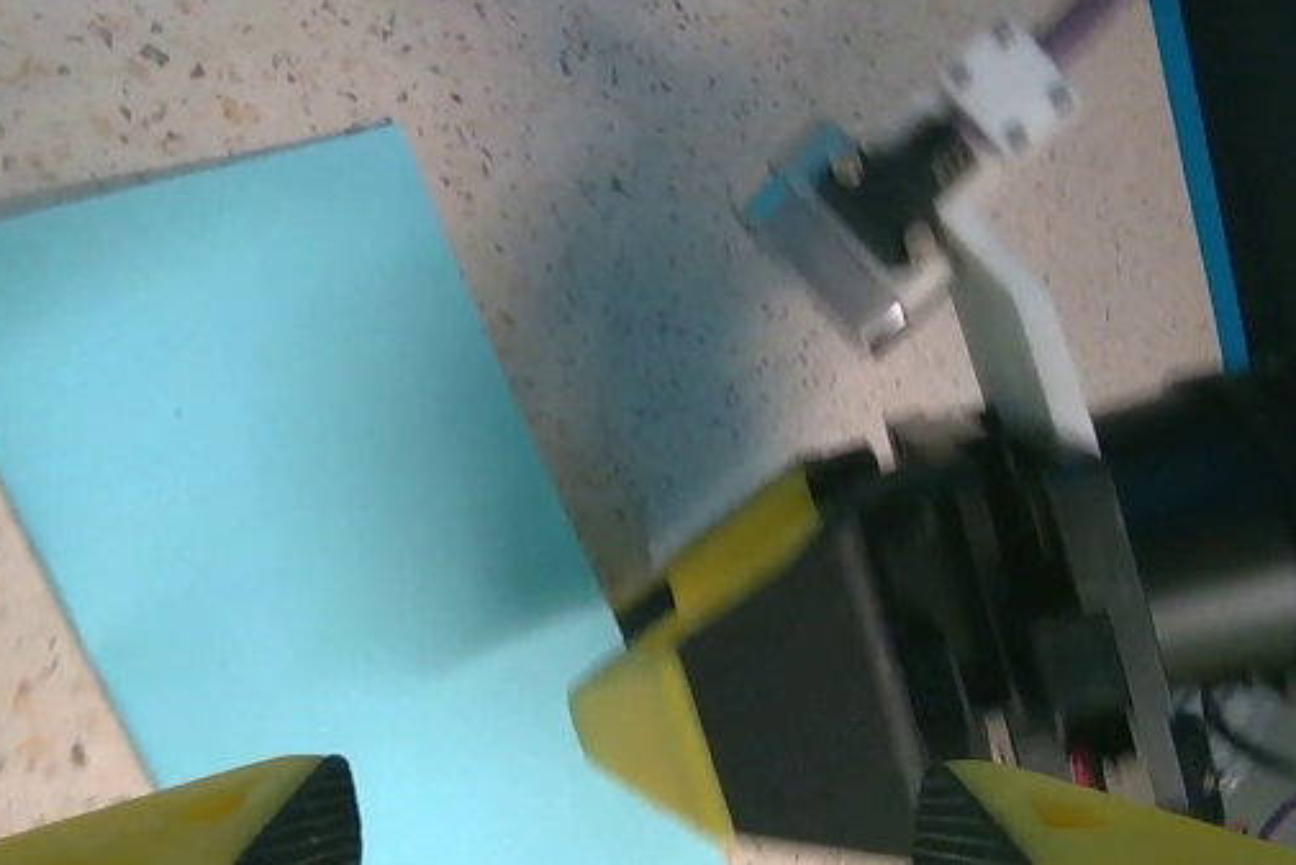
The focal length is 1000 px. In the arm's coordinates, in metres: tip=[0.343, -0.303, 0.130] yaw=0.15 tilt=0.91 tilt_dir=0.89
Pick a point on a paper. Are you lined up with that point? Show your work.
Paper: at (263, 548)
Where the gripper would land, going straight down: (189, 672)
Gap right in the picture ≈ 0.012 m
Gap up in the picture ≈ 0.022 m
Picture right, in the arm's axes = (cos(yaw), sin(yaw)) = (cos(0.15), sin(0.15)) = (0.989, 0.149)
Picture up, in the arm's axes = (-sin(yaw), cos(yaw)) = (-0.149, 0.989)
Move = gap right × picture right + gap up × picture up = 0.012 × (0.989, 0.149) + 0.022 × (-0.149, 0.989) = (0.009, 0.024) m
Goal = tip + move = (0.343, -0.303) + (0.009, 0.024) = (0.352, -0.279) m
Distance to move = √(0.009² + 0.024²) = 0.026 m
Lined up (within 0.02 m)? 0.026 ≥ 0.02, so no
